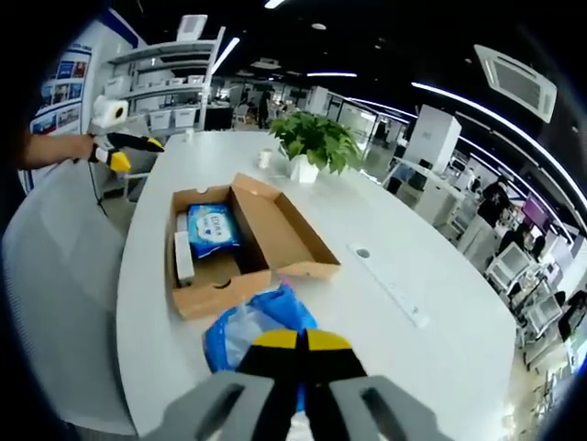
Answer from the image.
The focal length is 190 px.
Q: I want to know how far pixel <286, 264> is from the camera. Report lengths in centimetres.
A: 33.3 cm
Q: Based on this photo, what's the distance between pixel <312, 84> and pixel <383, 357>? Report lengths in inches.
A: 289.3 in
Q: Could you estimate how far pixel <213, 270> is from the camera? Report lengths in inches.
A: 13.9 in
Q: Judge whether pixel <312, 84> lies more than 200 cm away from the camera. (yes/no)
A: yes
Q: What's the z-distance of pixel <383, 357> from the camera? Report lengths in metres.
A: 0.282 m
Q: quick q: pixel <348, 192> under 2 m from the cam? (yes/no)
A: yes
